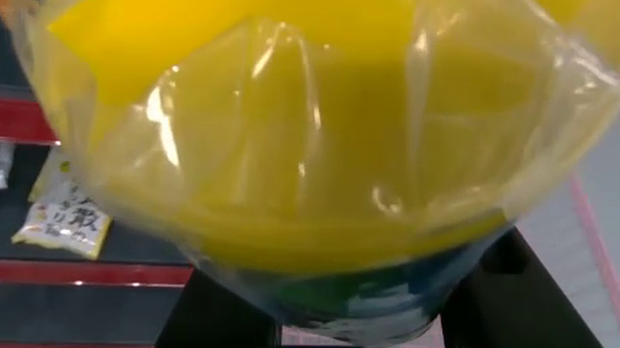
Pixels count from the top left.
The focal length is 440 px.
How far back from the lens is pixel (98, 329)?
102.9 cm

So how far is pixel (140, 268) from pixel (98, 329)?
41.4 cm

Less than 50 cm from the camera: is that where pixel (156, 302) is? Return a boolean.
false

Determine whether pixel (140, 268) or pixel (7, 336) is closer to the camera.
pixel (140, 268)

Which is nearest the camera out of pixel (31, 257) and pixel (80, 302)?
pixel (31, 257)

